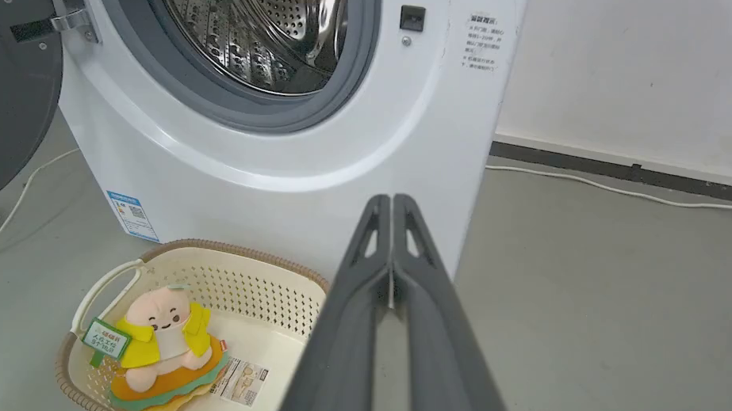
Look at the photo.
depth to the point at (704, 274):
72.1cm
lens-to-point at (659, 241) distance:
78.8cm
camera-to-point at (397, 98) distance:
40.6cm
the point at (8, 135) distance from viewpoint:
45.8cm
